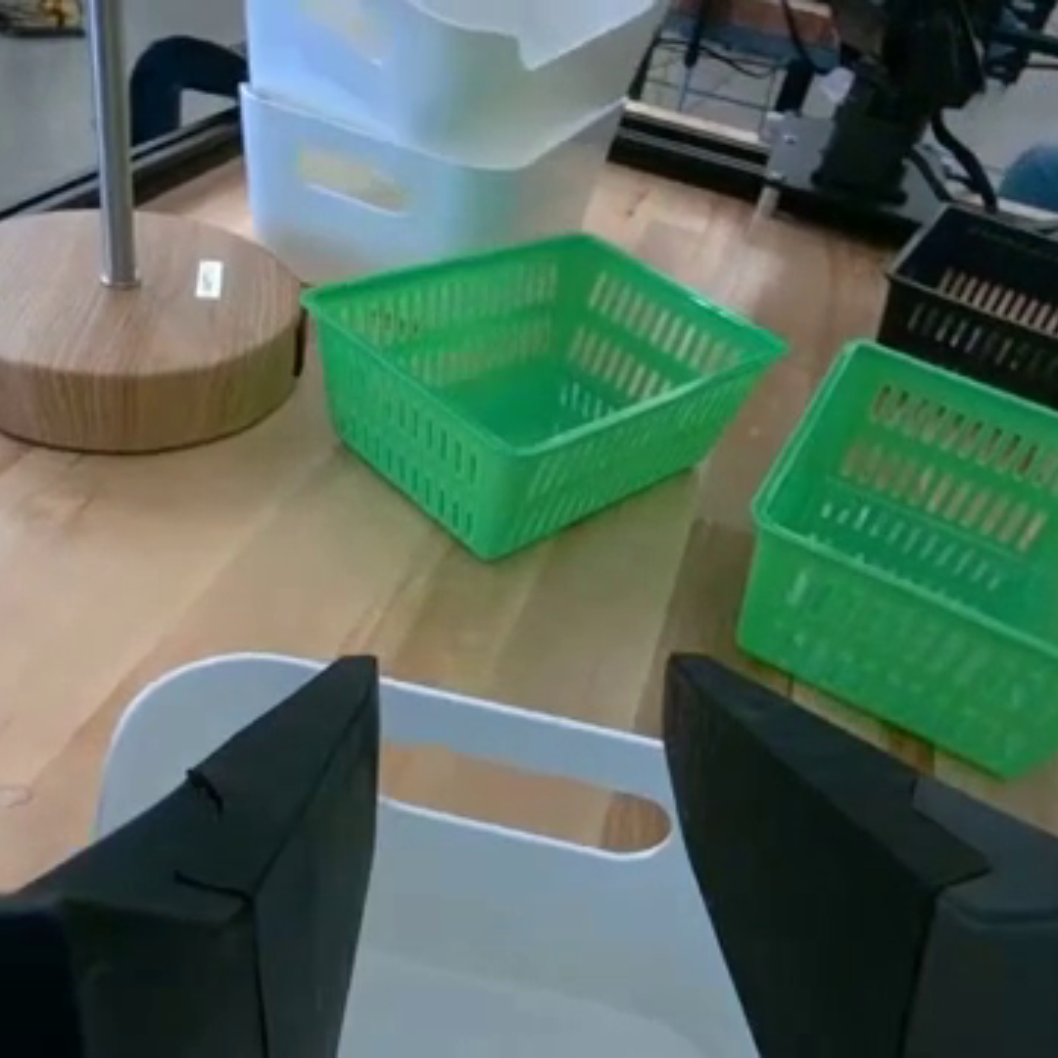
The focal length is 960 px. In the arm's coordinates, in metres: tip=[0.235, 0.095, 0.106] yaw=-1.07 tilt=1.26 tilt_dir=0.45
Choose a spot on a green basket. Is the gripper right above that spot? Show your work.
Green basket: pixel (953, 495)
Where the gripper would land: below the image
Gap right in the image: about 0.210 m
Gap up in the image: about 0.232 m
Image right, in the arm's axes = (cos(yaw), sin(yaw)) = (cos(-1.07), sin(-1.07)) = (0.480, -0.877)
Image up, in the arm's axes = (-sin(yaw), cos(yaw)) = (0.877, 0.480)
Move = gap right * image right + gap up * image up = 0.210 * (0.480, -0.877) + 0.232 * (0.877, 0.480) = (0.304, -0.073) m
Goal = tip + move = (0.235, 0.095) + (0.304, -0.073) = (0.539, 0.022) m
Length of the move = sqrt(0.304^2 + (-0.073)^2) = 0.313 m
Lined up (within 0.02 m)? 0.313 >= 0.02, so no
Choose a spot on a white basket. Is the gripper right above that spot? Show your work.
White basket: pixel (365, 204)
Where the gripper would land: below the image
Gap right in the image: about -0.036 m
Gap up in the image: about 0.340 m
Image right, in the arm's axes = (cos(yaw), sin(yaw)) = (cos(-1.07), sin(-1.07)) = (0.480, -0.877)
Image up, in the arm's axes = (-sin(yaw), cos(yaw)) = (0.877, 0.480)
Move = gap right * image right + gap up * image up = -0.036 * (0.480, -0.877) + 0.340 * (0.877, 0.480) = (0.281, 0.195) m
Goal = tip + move = (0.235, 0.095) + (0.281, 0.195) = (0.516, 0.290) m
Length of the move = sqrt(0.281^2 + 0.195^2) = 0.342 m
Lined up (within 0.02 m)? 0.342 >= 0.02, so no
